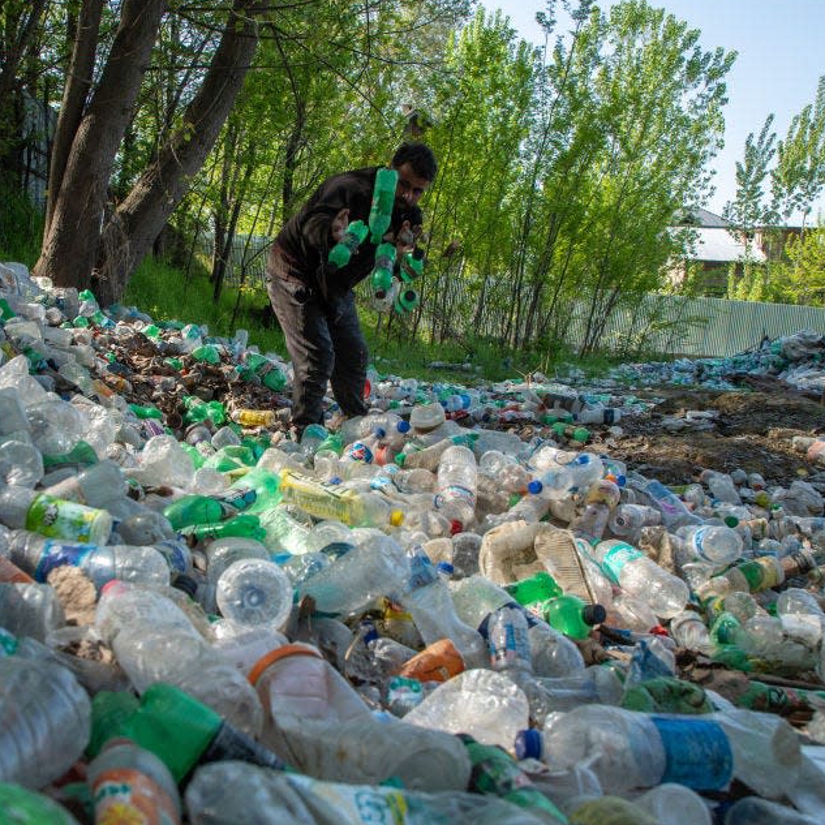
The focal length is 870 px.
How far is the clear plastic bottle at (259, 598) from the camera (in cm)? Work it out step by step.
Opposite edges: (215, 594), (294, 594)
Actual size ≈ 20.7 cm
Size in pixels = 294 - 215 = 79 px
Distance = focal length × actual size / size in pixels = 870 × 20.7 / 79 = 228.0 cm
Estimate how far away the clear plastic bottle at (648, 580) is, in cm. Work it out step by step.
Opposite edges: (596, 547), (685, 609)
Actual size ≈ 38.2 cm
Size in pixels = √((685 - 596)² + (609 - 547)²) = 108 px
Distance = focal length × actual size / size in pixels = 870 × 38.2 / 108 = 307.7 cm
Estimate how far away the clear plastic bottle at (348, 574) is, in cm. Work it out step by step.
Opposite edges: (315, 609), (405, 548)
Actual size ≈ 32.4 cm
Size in pixels = √((405 - 315)² + (609 - 548)²) = 109 px
Distance = focal length × actual size / size in pixels = 870 × 32.4 / 109 = 258.6 cm
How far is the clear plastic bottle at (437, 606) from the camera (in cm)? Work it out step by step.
Opposite edges: (412, 548), (482, 665)
Actual size ≈ 39.1 cm
Size in pixels = √((482 - 412)² + (665 - 548)²) = 136 px
Distance = focal length × actual size / size in pixels = 870 × 39.1 / 136 = 250.1 cm
